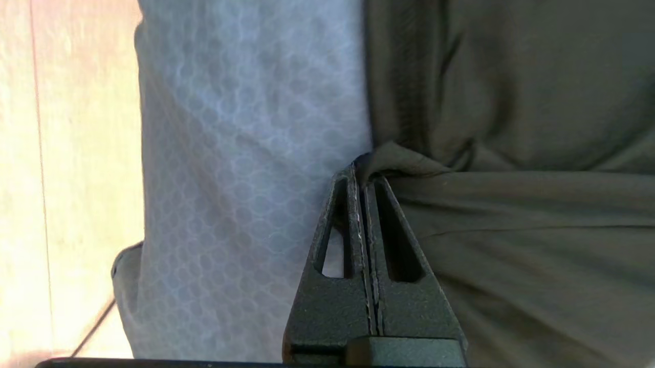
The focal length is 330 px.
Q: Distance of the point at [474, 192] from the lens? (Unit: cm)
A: It's 13.0cm away.
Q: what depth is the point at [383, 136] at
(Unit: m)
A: About 0.122m.
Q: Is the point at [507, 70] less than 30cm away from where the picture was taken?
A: yep
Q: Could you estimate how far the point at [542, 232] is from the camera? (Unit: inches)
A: Roughly 5.4in from the viewpoint.
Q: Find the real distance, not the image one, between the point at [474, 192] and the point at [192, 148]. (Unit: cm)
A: I get 11.1cm.
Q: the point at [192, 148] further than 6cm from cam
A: yep
